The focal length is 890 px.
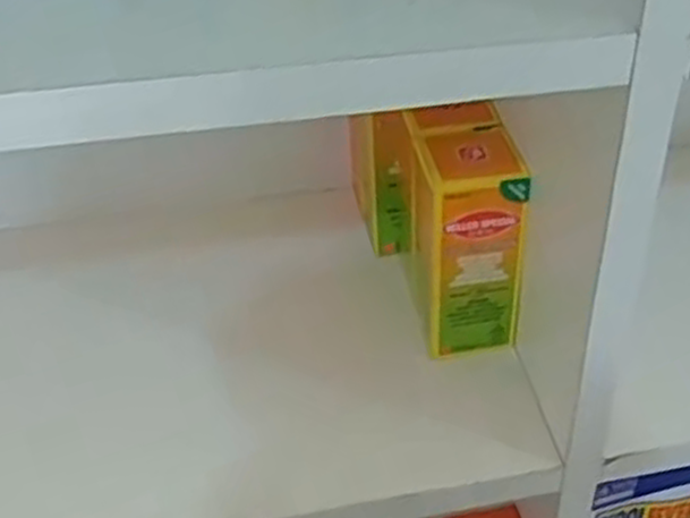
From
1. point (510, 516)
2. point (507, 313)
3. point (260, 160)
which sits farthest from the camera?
point (260, 160)

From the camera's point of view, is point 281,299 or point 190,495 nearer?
point 190,495

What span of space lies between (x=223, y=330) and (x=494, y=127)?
0.642 feet

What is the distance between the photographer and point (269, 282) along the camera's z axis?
1.757 ft

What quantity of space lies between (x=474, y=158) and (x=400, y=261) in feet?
0.40

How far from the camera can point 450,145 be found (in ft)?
1.40

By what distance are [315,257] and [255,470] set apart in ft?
0.48

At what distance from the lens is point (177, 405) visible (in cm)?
48.6

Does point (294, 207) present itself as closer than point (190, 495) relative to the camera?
No

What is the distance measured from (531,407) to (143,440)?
201 mm

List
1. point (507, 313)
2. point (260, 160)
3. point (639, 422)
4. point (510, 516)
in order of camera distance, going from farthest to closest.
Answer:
point (260, 160), point (510, 516), point (507, 313), point (639, 422)

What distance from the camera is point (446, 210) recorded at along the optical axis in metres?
0.41

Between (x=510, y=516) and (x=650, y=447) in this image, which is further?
(x=510, y=516)

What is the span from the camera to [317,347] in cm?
50.2

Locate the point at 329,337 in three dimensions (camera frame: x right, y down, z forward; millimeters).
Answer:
(-8, 45, 506)

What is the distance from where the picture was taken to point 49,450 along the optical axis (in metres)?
0.46

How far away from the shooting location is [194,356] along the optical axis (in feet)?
1.66

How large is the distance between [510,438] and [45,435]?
23.6 centimetres

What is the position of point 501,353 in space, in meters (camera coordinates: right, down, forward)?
(0.084, 0.051, 0.471)

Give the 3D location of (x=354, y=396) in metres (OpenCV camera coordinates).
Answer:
(0.005, 0.074, 0.475)

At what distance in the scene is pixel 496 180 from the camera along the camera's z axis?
0.40 m

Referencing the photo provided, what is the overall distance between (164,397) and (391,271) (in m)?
0.14

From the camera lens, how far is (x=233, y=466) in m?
0.45
